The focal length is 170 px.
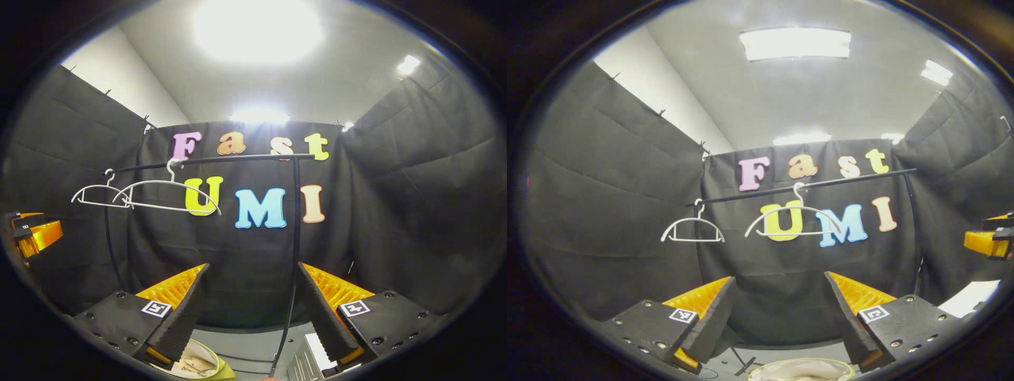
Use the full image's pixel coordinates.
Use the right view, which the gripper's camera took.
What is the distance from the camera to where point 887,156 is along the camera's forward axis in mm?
1106

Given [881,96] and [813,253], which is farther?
[881,96]

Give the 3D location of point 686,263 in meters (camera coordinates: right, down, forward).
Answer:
(-0.542, 0.579, 1.013)

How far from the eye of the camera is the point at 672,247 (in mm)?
968

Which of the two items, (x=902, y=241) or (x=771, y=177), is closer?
(x=902, y=241)

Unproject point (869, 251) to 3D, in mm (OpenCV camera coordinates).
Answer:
(741, 482, 927)

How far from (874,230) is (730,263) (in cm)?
106.8

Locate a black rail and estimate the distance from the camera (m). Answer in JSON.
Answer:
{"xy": [809, 185], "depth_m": 0.591}

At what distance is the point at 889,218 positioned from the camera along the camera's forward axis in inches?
37.04

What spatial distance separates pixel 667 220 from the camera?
1012 millimetres

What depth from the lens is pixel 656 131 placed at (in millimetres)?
1023

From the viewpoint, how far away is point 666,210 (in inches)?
40.32

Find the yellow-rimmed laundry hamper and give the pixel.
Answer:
[762,370]

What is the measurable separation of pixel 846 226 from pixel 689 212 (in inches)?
47.11

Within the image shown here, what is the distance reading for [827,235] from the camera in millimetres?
1065

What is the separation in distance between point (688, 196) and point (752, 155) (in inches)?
28.59

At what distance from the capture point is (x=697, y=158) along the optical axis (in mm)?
1600

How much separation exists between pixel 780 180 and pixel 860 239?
2.722 feet

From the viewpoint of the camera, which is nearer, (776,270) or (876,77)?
(776,270)
